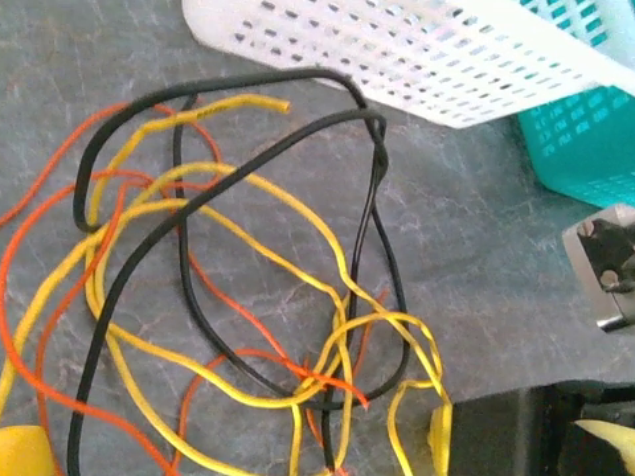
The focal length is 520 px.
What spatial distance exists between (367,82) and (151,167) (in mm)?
126

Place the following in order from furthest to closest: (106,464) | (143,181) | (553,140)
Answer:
(553,140) → (143,181) → (106,464)

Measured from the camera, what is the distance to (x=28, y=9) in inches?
7.97

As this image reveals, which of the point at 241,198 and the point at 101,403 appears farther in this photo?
the point at 241,198

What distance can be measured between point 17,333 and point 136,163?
79mm

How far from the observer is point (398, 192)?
0.29 metres

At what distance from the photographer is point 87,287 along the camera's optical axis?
173 mm

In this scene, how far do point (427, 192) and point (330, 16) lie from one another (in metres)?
0.13

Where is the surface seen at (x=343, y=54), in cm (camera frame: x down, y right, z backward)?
(-8.5, 1.2, -24.6)

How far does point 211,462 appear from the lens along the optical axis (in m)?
0.17

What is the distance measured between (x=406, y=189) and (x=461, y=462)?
0.15 meters

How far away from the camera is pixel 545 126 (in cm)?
36.4

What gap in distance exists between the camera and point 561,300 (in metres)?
0.35

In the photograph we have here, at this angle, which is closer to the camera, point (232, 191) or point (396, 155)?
point (232, 191)

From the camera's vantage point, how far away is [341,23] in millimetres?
218

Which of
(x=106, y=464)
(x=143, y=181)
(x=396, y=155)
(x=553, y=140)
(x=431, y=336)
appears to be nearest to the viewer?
(x=106, y=464)

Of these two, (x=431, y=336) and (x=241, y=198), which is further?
(x=431, y=336)

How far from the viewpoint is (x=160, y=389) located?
0.18 m

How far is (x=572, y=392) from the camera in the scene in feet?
0.56

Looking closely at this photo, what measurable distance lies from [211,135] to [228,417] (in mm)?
121

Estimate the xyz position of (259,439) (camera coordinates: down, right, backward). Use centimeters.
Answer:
(7.5, -2.1, -19.0)

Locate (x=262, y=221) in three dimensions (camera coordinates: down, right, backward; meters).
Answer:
(-0.007, -0.024, -0.230)

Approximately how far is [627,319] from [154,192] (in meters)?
0.17
